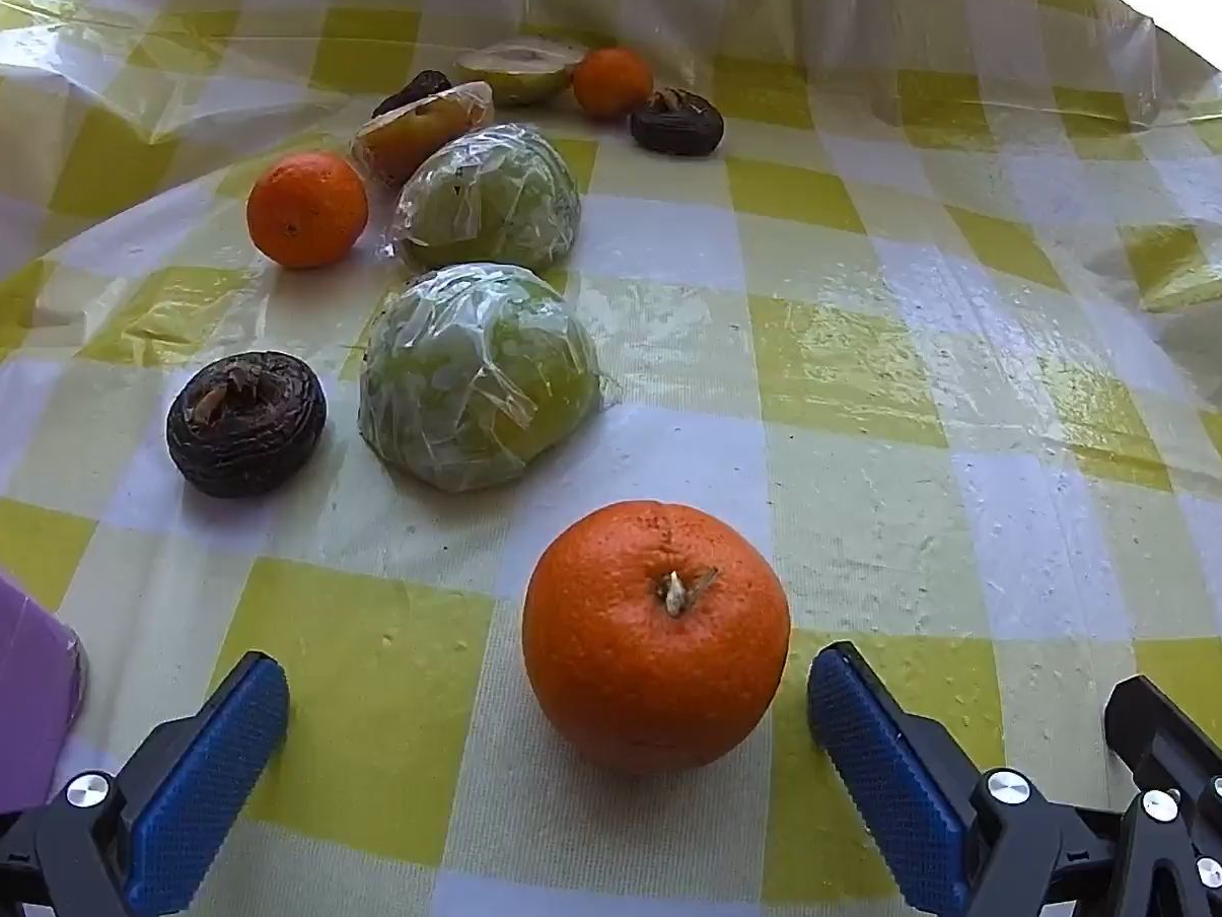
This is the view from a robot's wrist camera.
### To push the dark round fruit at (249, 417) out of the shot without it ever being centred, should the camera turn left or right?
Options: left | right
right

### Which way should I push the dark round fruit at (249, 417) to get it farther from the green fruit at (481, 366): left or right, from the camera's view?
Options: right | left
left

